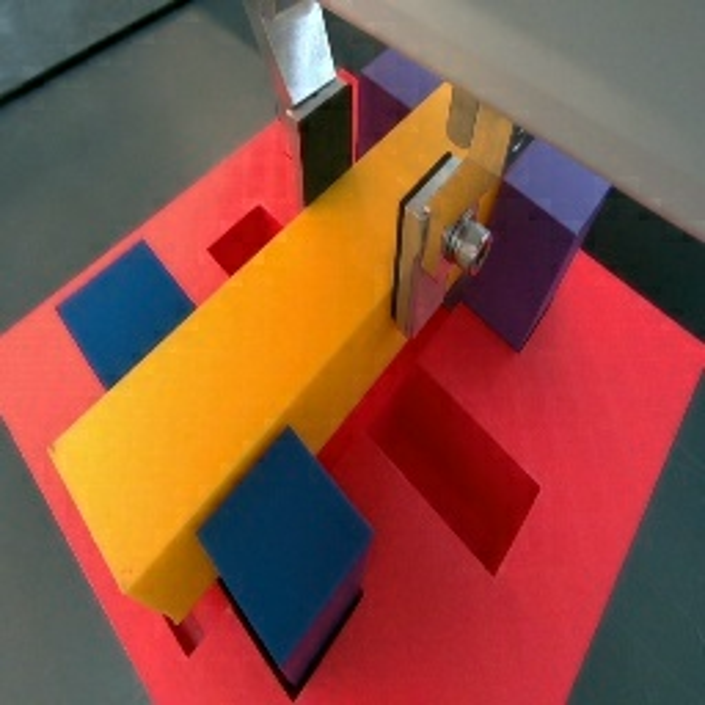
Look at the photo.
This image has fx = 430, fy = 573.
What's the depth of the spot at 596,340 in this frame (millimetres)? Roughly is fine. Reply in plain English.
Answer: Looks like 192 millimeters.
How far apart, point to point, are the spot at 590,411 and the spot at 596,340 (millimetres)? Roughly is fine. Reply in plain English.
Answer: About 29 millimeters, straight-line.
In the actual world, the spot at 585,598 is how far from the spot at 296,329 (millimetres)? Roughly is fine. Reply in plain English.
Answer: Approximately 122 millimeters.
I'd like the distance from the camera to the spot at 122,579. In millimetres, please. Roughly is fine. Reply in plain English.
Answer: It's 91 millimeters away.
